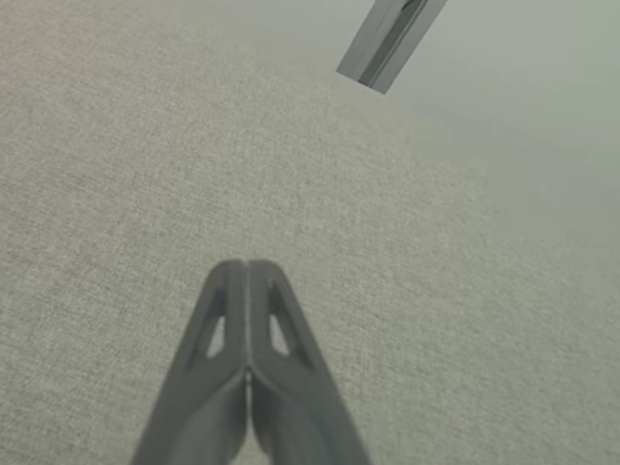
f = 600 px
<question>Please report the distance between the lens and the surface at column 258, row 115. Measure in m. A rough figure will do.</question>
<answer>0.30</answer>
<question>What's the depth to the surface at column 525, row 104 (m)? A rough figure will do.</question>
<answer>0.73</answer>
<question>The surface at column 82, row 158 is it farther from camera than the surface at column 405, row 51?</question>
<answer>No.</answer>
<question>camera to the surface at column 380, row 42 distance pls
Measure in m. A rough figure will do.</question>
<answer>0.70</answer>
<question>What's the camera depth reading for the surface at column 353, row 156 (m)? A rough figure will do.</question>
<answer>0.32</answer>
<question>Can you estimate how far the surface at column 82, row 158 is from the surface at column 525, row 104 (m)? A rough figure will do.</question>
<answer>0.63</answer>
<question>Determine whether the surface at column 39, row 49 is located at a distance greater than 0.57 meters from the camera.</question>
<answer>No.</answer>
